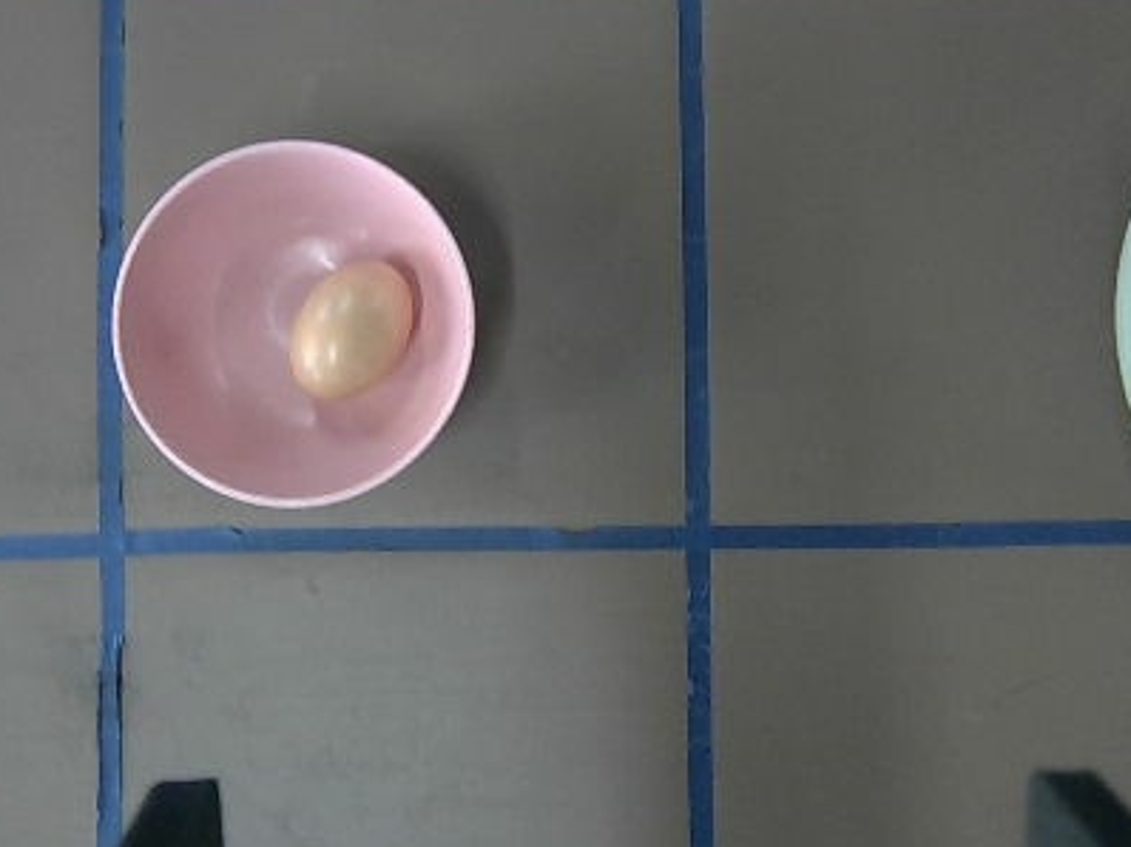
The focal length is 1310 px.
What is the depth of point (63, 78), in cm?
52.4
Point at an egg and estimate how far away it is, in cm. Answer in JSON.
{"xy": [350, 331], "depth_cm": 47.4}
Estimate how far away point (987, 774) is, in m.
0.491
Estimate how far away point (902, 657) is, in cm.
49.4
